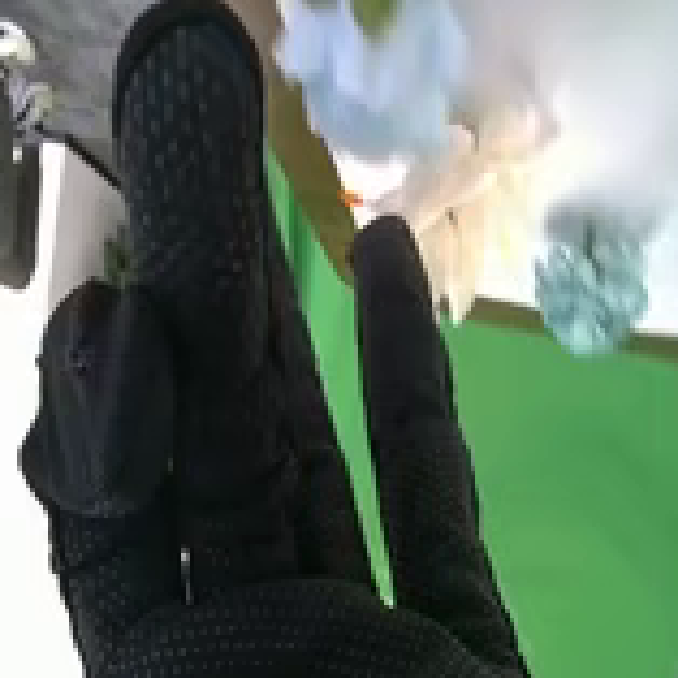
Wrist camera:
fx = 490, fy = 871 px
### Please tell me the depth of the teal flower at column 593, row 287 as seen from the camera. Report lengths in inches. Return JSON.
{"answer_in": 8.5}

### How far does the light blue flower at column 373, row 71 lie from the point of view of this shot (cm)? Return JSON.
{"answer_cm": 10.9}

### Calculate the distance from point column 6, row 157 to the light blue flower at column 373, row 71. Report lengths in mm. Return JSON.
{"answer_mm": 2486}

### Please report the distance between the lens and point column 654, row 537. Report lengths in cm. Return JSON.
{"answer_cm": 106.7}

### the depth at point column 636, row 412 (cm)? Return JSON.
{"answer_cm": 109.8}

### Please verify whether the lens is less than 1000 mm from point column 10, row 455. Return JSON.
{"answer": false}

